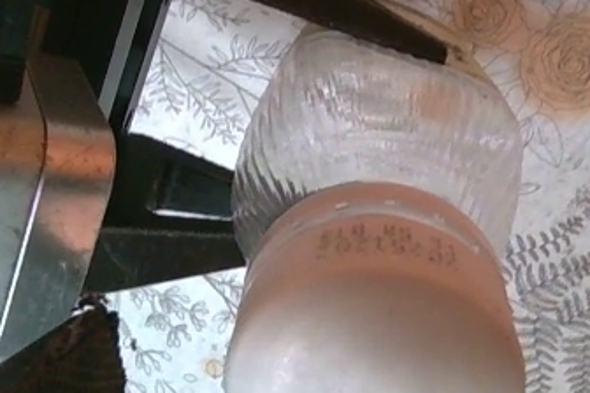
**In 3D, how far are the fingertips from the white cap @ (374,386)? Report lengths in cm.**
1.0 cm.

